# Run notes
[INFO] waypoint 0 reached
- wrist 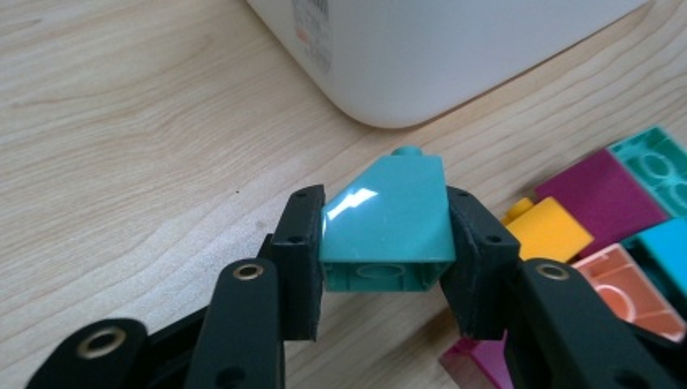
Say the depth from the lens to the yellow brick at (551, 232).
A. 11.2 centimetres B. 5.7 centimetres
A.
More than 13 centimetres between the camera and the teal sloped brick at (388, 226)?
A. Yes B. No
B.
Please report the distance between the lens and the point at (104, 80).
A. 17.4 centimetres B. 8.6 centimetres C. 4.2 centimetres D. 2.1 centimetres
A.
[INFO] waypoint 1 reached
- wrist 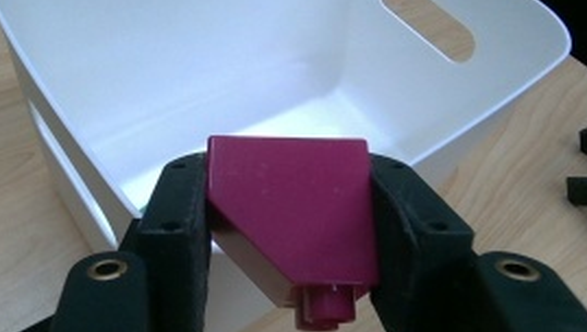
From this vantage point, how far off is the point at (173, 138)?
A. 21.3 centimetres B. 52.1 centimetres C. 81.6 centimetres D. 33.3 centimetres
D.
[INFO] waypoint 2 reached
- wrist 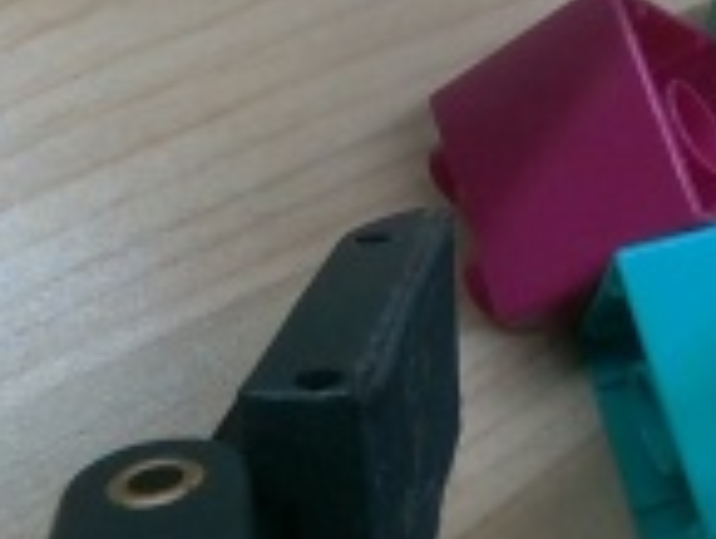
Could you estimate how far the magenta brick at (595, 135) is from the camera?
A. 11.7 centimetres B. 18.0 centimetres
A.
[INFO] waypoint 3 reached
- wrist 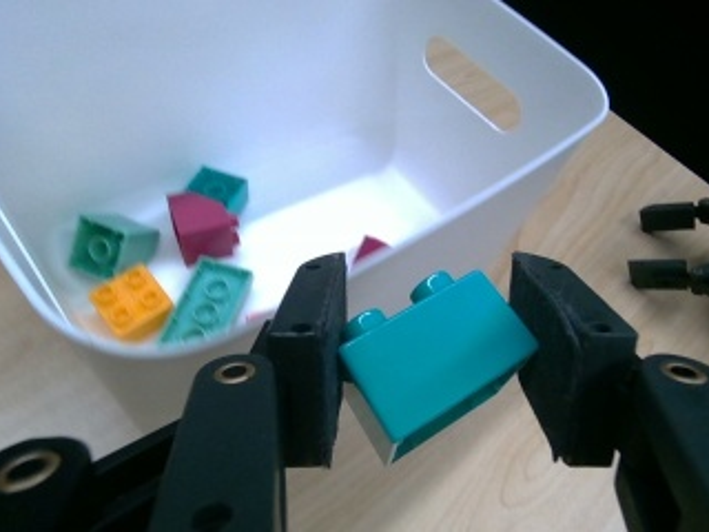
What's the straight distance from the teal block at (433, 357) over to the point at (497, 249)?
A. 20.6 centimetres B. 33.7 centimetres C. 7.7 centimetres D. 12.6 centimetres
A.
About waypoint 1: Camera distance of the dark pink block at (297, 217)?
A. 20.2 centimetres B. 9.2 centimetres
B.
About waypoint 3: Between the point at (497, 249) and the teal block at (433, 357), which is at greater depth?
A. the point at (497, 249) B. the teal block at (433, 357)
A.
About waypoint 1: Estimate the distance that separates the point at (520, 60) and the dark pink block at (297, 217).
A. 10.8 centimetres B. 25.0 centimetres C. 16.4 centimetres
B.
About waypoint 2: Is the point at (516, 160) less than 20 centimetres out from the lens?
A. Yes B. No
A.
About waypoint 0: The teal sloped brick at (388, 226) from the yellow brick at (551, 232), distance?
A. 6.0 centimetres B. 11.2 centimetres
A.
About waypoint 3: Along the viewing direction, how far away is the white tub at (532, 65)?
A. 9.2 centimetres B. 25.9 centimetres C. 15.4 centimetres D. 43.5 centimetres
B.
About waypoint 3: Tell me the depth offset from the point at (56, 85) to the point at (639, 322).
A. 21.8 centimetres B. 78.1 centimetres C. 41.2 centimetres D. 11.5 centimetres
D.
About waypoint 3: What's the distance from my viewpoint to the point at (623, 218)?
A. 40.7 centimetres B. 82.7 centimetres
A.
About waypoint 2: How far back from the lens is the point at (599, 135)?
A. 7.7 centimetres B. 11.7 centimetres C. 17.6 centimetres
B.
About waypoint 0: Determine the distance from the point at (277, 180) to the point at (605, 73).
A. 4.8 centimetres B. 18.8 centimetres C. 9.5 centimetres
B.
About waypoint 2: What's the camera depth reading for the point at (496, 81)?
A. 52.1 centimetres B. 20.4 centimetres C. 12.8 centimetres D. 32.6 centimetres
C.
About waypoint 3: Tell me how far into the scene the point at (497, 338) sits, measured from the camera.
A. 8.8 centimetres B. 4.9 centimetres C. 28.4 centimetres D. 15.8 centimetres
A.
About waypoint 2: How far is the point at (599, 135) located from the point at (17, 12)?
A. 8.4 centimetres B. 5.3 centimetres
A.
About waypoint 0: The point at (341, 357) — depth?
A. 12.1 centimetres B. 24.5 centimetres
A.
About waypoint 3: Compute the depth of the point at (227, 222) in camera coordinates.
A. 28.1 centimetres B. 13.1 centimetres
A.
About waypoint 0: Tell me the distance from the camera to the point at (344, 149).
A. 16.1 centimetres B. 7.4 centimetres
A.
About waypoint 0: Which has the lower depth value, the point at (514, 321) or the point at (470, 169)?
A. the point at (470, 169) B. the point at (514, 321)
B.
